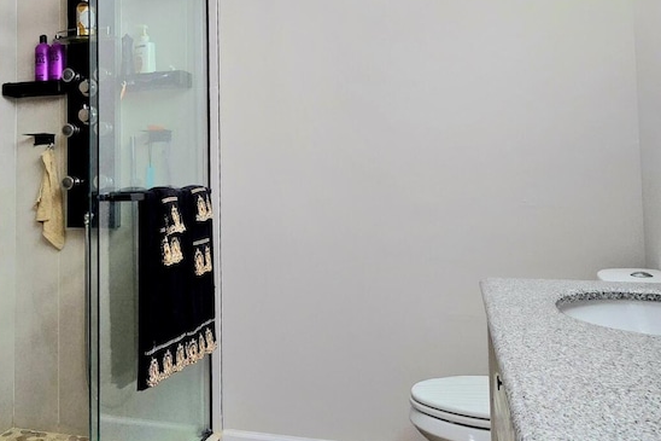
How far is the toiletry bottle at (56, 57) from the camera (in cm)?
266.8
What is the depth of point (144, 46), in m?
2.05
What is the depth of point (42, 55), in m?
2.67
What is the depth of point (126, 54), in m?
1.94
